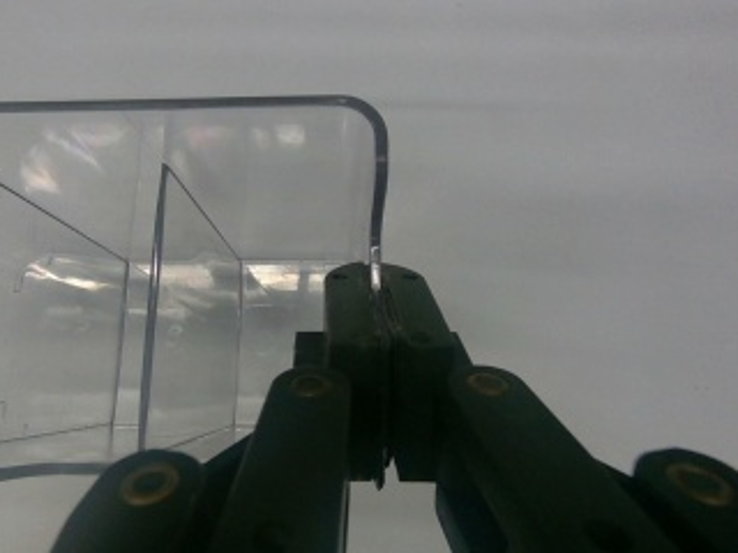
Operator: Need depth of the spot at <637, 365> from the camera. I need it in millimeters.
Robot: Approximately 180 millimeters.
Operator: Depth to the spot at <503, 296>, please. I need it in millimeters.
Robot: Approximately 183 millimeters.
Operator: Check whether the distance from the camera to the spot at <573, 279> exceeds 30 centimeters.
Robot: No.
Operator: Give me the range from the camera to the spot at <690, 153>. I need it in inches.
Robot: Approximately 7.3 inches.
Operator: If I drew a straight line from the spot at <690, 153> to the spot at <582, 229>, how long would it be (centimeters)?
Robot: Approximately 4.6 centimeters.
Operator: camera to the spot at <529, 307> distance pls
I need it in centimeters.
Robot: Approximately 18.2 centimeters.
